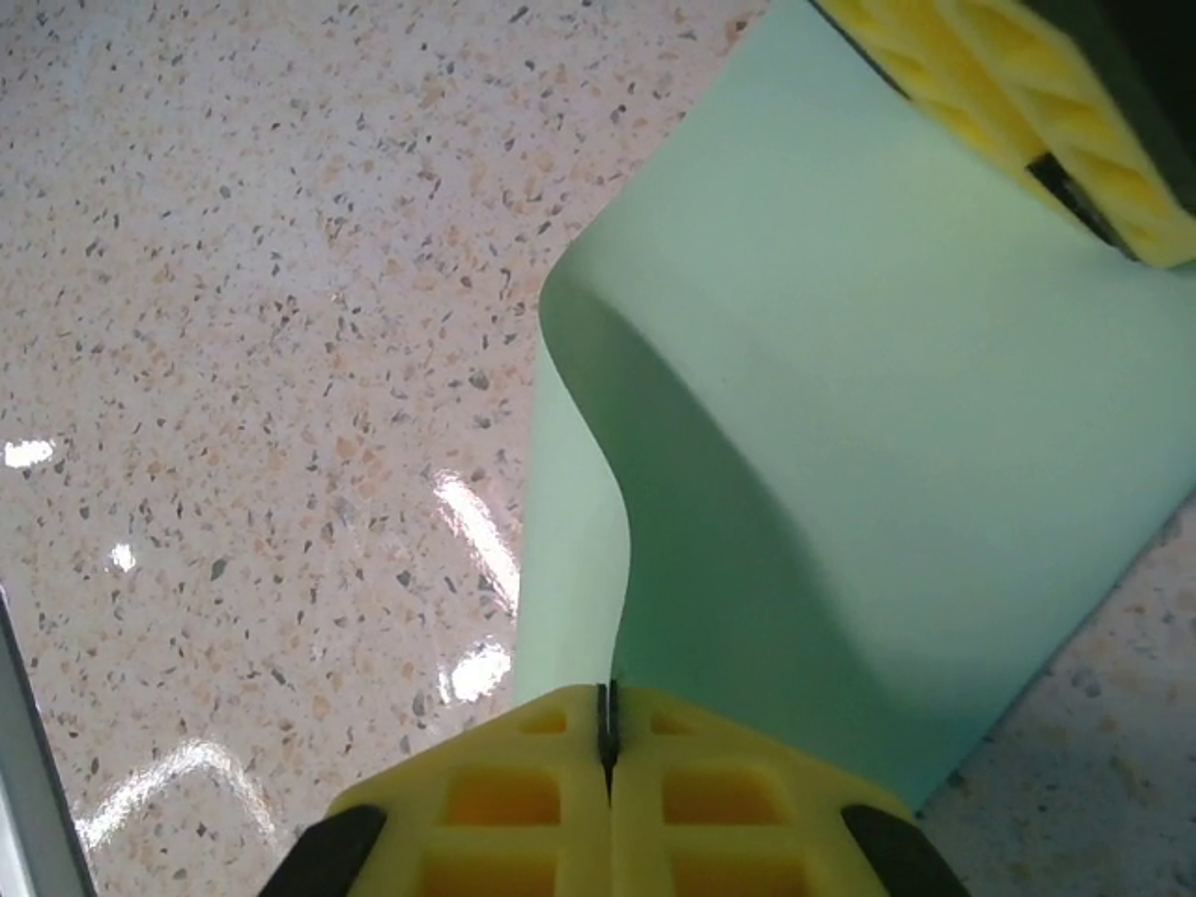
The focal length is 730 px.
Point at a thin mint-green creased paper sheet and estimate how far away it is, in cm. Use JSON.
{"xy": [866, 419], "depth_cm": 11.0}
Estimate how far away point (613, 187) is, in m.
0.134
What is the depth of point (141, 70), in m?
0.195
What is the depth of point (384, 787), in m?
0.066
